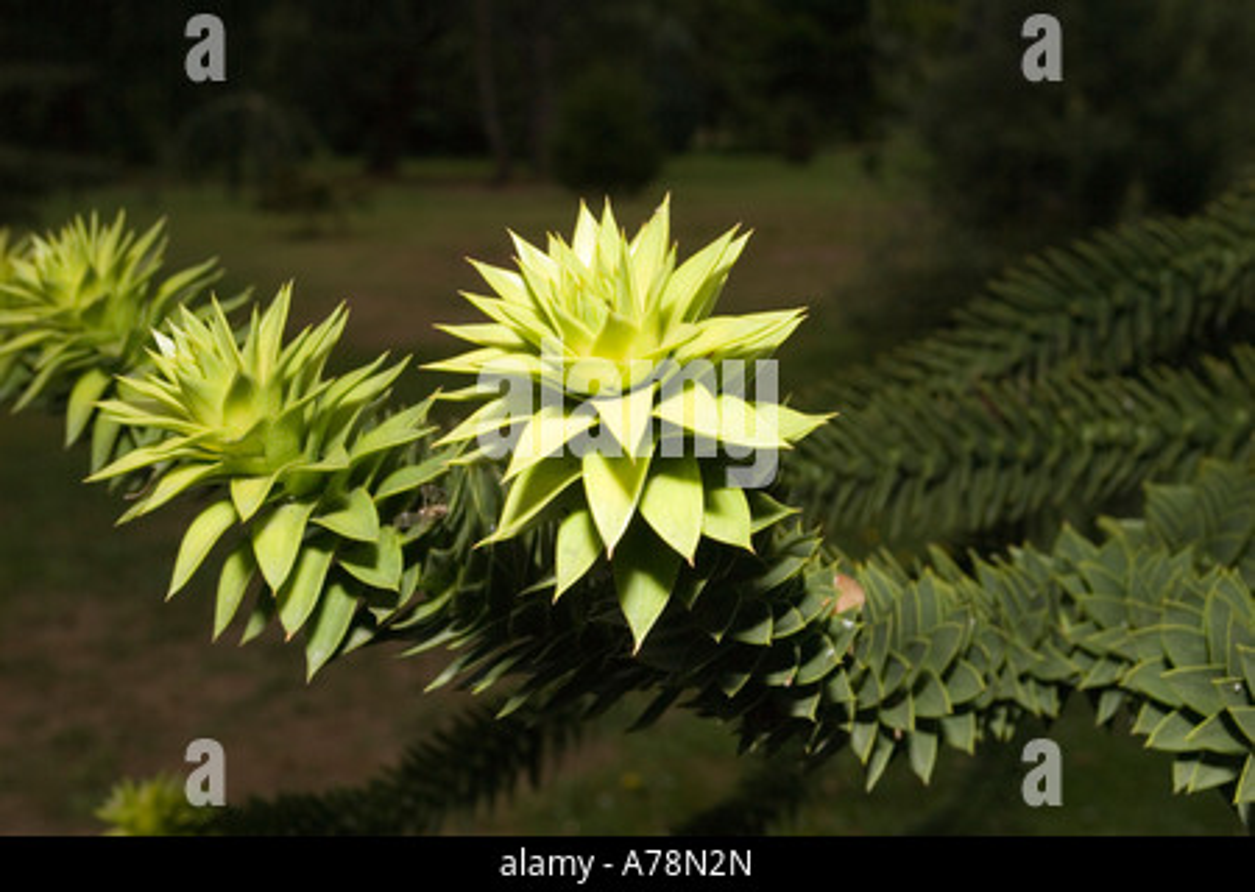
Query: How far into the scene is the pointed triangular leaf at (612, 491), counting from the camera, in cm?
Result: 52.9 cm
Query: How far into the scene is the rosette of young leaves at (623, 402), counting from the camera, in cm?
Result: 52.5 cm
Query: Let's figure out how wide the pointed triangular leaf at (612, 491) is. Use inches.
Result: 0.6 in
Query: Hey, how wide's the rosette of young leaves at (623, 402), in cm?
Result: 12.2 cm
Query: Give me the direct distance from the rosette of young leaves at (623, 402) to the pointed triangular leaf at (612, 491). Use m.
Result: 0.026 m
